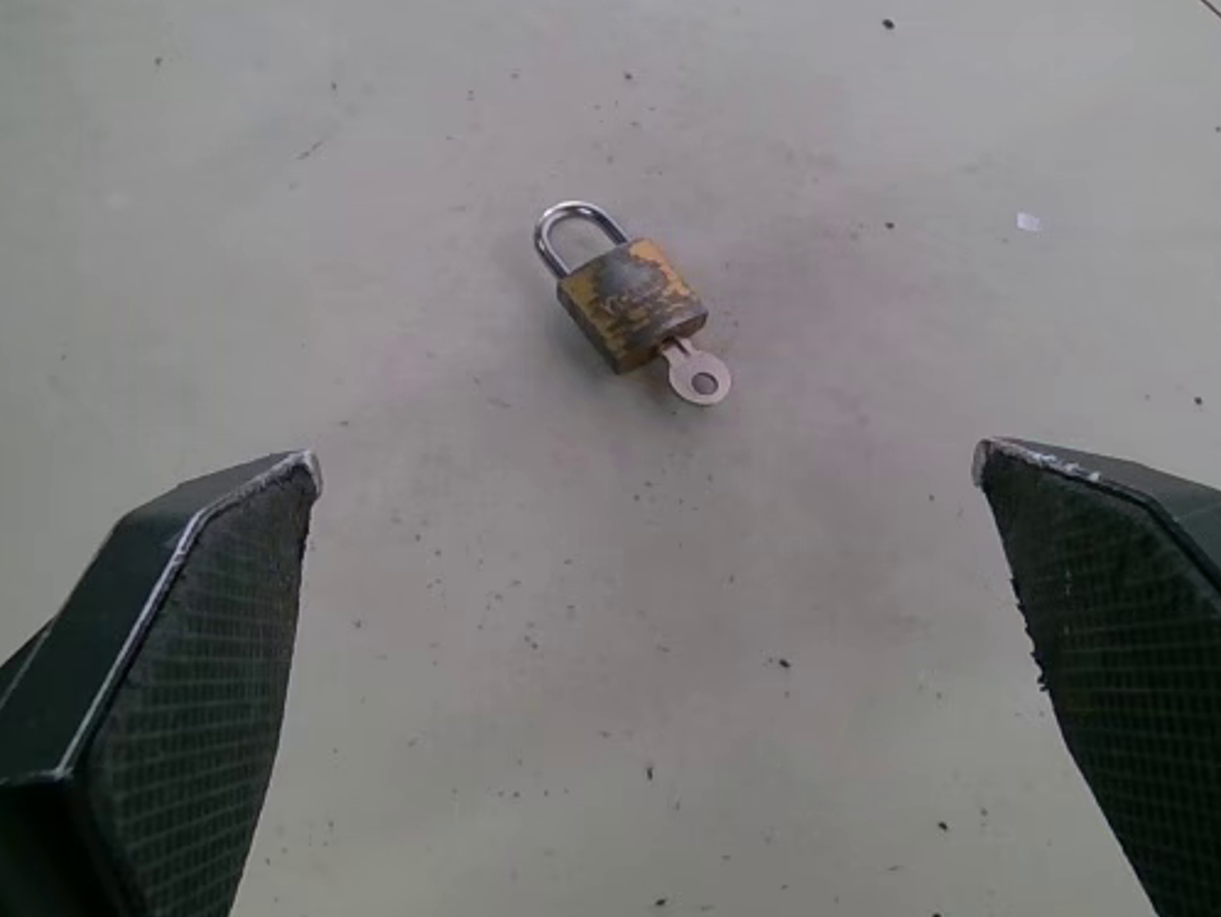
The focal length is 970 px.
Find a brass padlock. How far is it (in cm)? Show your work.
Pixel: (628, 302)
Edges: (589, 339), (674, 273)
Apparent size = √((674 − 589)² + (339 − 273)²) = 108 px
Physical size ≈ 2.3 cm
Distance = focal length × physical size / apparent size = 970 × 2.3 / 108 = 20.7 cm
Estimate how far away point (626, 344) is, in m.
0.197
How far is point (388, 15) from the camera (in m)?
0.249
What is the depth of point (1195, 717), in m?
0.068
